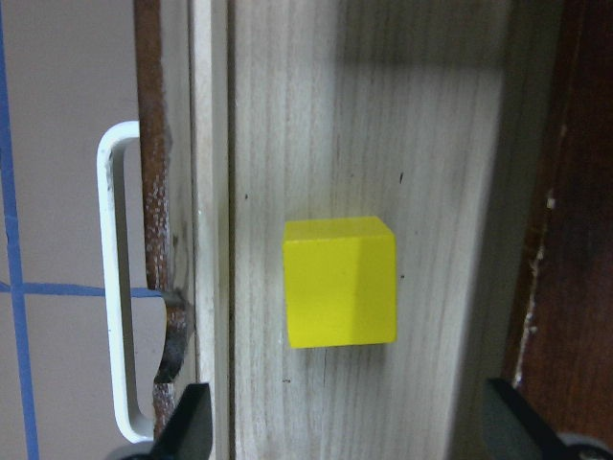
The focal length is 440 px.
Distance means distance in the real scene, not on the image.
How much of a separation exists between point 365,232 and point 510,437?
0.327ft

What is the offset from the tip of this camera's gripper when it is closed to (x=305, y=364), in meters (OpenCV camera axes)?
(-0.015, 0.019, 0.096)

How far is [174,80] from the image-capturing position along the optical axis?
16.5 cm

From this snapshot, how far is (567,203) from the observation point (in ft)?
0.488

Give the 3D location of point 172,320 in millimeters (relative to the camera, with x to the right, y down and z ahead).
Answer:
(-60, 39, 195)

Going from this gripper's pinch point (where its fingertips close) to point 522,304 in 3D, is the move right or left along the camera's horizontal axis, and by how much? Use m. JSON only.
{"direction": "right", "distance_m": 0.064}

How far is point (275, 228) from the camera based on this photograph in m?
0.238

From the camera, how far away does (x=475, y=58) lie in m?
0.222

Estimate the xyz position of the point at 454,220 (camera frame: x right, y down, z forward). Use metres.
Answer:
(0.078, -0.006, 0.240)

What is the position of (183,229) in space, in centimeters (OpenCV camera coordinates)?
(-5.2, -0.1, 18.3)

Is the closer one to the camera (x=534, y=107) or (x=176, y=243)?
(x=176, y=243)

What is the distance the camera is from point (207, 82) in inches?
7.24

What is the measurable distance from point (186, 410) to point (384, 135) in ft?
0.531

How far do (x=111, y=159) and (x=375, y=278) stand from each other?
129 mm

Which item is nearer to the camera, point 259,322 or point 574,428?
point 574,428

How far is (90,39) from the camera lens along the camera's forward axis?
327 millimetres

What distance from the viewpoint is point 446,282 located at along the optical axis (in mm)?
247

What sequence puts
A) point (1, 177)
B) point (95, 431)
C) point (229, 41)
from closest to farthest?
point (229, 41) < point (1, 177) < point (95, 431)

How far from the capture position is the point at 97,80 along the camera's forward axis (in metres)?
0.334

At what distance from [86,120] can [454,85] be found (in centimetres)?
27.0

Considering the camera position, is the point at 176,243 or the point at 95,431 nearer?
the point at 176,243

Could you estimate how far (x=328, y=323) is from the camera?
0.197m

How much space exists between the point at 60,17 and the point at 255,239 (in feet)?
0.775

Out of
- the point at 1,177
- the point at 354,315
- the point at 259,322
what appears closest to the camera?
the point at 354,315

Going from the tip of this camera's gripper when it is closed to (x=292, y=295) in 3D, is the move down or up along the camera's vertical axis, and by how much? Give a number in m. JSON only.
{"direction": "up", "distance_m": 0.030}

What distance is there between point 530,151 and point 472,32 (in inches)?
2.68

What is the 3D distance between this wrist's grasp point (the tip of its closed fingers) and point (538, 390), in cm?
7.3
